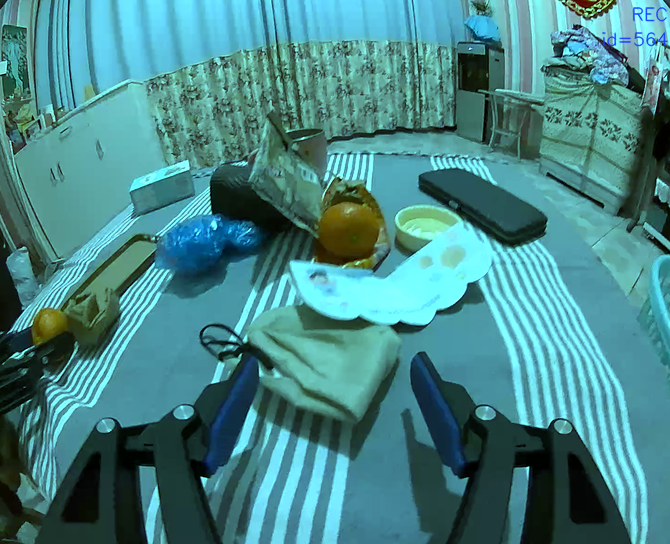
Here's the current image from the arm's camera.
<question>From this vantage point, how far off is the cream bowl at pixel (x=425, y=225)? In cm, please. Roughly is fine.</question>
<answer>25</answer>
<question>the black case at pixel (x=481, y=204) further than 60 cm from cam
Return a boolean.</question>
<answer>false</answer>
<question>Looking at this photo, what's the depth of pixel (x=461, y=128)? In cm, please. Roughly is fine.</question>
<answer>248</answer>
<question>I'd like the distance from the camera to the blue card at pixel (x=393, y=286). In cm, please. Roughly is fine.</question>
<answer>20</answer>
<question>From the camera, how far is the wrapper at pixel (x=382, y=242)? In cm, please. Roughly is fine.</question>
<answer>24</answer>
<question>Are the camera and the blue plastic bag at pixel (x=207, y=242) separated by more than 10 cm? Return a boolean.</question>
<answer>true</answer>
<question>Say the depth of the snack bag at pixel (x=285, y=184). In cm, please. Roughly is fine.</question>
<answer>24</answer>
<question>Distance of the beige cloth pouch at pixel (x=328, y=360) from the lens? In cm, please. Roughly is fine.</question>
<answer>13</answer>
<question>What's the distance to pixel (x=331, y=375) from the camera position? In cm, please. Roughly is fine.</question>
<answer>12</answer>
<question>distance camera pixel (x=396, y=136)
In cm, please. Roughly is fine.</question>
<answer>249</answer>
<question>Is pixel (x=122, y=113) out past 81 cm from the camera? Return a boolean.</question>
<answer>true</answer>
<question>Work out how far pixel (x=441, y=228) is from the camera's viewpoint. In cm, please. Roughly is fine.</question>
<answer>25</answer>
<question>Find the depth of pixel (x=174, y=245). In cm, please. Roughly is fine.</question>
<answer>21</answer>
